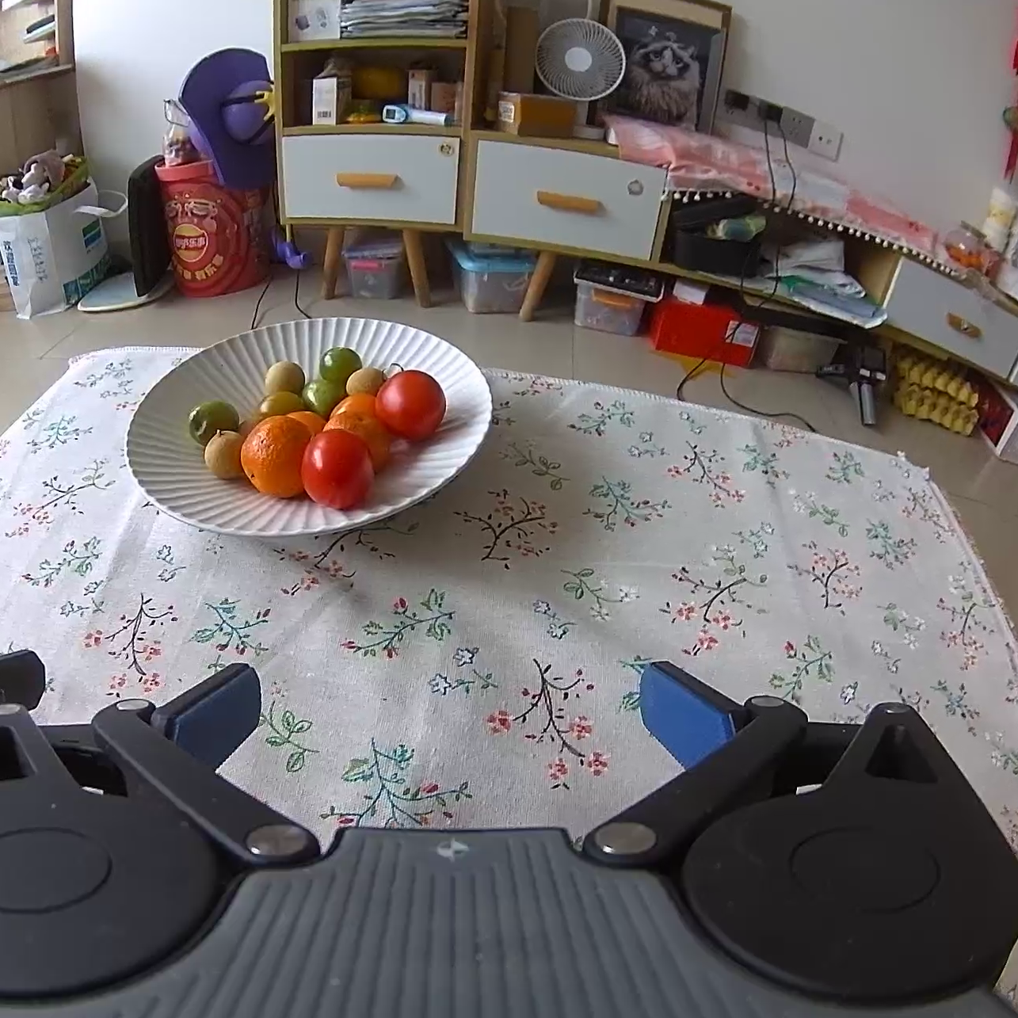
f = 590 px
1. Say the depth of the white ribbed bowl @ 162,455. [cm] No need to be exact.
29 centimeters, roughly.
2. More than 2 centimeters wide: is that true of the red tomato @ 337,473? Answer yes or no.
Yes
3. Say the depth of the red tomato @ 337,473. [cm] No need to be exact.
Roughly 25 centimeters.
